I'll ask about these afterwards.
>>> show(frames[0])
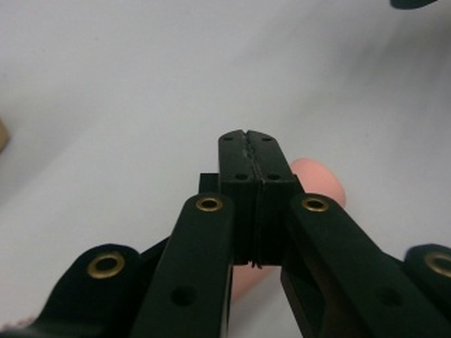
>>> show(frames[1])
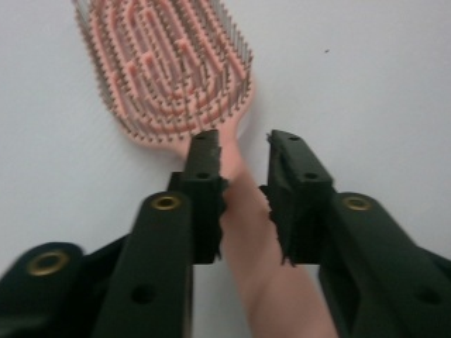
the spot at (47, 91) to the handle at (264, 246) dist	0.147m.
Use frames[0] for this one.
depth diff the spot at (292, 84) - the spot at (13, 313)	0.076m.
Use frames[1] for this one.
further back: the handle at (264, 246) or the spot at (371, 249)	The handle at (264, 246).
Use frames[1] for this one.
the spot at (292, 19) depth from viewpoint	0.175m.
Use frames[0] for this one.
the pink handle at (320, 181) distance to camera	0.124m.
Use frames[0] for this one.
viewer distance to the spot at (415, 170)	0.162m.
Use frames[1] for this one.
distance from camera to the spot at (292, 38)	0.170m.
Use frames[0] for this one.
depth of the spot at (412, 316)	0.047m.
